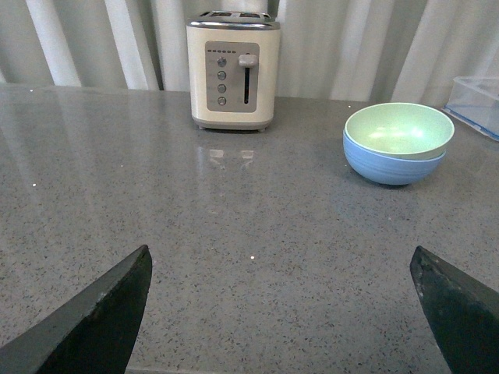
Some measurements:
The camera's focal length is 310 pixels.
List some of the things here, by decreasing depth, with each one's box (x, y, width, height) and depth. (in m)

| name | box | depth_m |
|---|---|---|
| white curtain | [0, 0, 499, 106] | 0.703 |
| clear plastic container | [444, 76, 55, 65] | 0.657 |
| cream toaster | [186, 11, 94, 120] | 0.480 |
| light green bowl | [345, 103, 110, 57] | 0.454 |
| blue bowl | [343, 131, 102, 54] | 0.387 |

